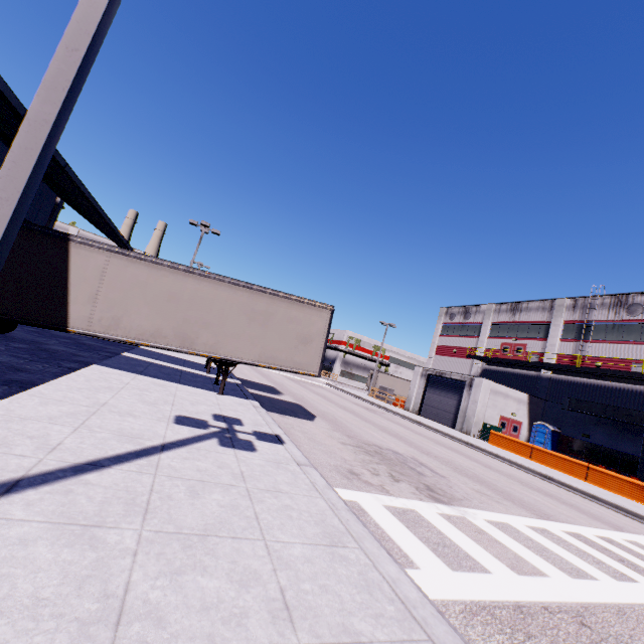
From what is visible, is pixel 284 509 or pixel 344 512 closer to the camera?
pixel 284 509

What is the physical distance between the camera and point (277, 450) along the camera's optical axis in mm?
6895

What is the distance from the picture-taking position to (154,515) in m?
3.37

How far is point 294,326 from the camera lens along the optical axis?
12.0m

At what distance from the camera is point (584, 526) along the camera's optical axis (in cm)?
941

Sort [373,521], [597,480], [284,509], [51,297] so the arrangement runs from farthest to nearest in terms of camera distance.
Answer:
[597,480], [51,297], [373,521], [284,509]

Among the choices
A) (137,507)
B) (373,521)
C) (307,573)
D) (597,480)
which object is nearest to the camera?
(307,573)

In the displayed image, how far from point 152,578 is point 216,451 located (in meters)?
3.25

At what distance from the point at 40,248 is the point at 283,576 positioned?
10885 millimetres

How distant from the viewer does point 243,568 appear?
299 cm

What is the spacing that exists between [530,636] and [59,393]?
27.1 feet

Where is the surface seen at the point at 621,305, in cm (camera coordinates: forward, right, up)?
(2684, 2496, 138)

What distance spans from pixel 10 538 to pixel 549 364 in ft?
109

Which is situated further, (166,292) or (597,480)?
(597,480)

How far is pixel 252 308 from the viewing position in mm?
11469

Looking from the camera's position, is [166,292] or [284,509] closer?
[284,509]

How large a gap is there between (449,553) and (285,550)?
3199 mm

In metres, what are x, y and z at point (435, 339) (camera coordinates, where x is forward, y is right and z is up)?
(45.41, 15.96, -2.48)

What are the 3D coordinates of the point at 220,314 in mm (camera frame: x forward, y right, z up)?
(11070, -3477, 259)

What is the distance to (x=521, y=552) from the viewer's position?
6.06 metres

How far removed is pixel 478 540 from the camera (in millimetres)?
6008

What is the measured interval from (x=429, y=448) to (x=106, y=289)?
1469cm

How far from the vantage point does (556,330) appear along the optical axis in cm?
3069
